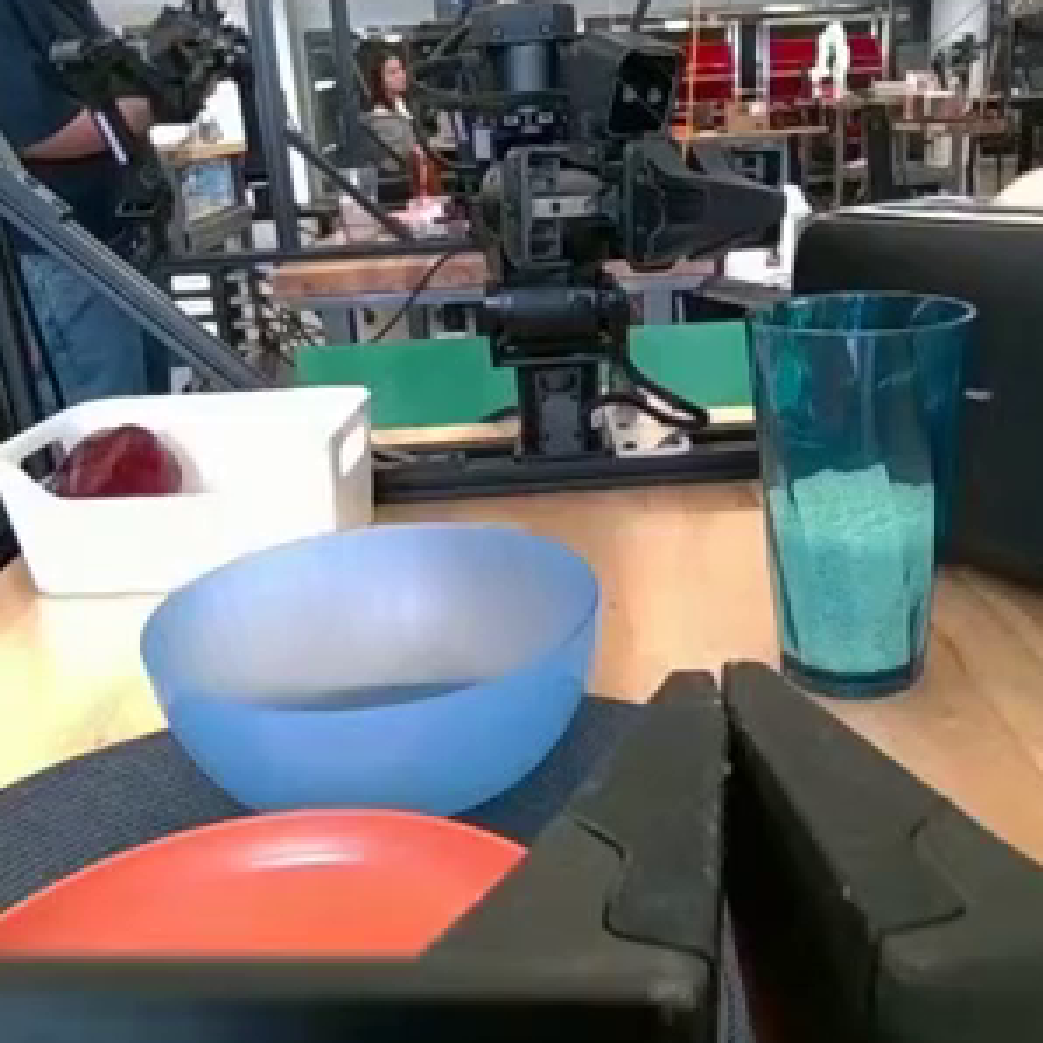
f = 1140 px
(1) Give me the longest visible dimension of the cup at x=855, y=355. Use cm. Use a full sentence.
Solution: End to end, the cup at x=855, y=355 spans about 17.0 centimeters.
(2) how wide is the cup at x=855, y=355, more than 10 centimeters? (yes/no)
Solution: no
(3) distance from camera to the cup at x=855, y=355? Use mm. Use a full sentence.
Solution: Looking through the camera, the cup at x=855, y=355 is about 418 millimeters away.
